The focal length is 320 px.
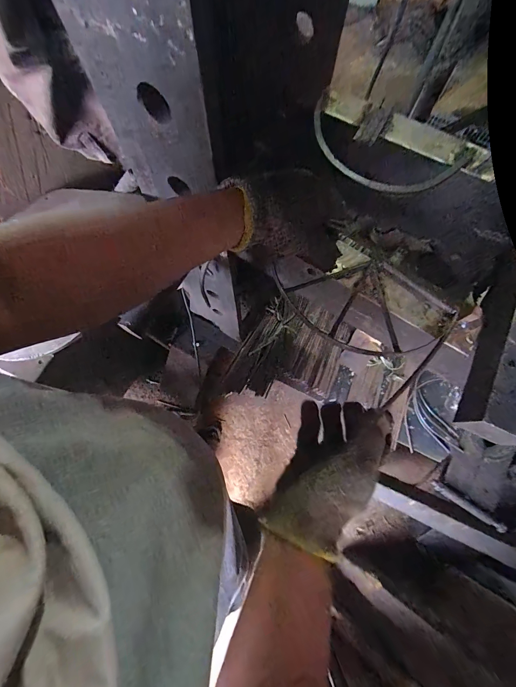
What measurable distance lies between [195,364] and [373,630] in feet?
3.106

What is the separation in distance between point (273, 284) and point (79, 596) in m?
0.737

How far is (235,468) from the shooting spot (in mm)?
1219

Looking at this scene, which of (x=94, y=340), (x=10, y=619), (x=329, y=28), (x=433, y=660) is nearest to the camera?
(x=10, y=619)

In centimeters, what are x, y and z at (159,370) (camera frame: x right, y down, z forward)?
(-36.0, 10.0, 115.1)

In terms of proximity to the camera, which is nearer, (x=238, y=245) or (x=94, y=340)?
(x=238, y=245)

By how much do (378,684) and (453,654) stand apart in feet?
0.681

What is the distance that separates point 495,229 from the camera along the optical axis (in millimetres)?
515

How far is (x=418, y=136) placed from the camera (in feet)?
1.457

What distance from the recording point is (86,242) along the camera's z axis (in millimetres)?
246

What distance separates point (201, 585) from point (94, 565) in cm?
12.7

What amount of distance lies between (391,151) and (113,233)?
42.4cm

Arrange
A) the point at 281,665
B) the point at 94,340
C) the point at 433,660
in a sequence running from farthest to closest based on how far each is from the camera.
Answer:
the point at 94,340 → the point at 433,660 → the point at 281,665

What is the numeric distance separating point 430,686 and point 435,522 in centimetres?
36.7

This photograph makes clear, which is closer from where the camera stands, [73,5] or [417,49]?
[73,5]

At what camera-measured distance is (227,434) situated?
1.271 meters

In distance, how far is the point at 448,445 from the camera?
0.869 m

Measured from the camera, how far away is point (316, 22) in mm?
428

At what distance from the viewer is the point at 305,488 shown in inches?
10.29

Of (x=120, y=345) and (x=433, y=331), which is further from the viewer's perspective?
(x=120, y=345)

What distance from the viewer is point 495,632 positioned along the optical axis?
2.507ft

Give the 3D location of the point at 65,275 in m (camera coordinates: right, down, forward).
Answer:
(-0.153, -0.054, 0.251)

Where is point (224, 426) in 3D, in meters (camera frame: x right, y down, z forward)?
(-0.137, 0.337, 1.281)
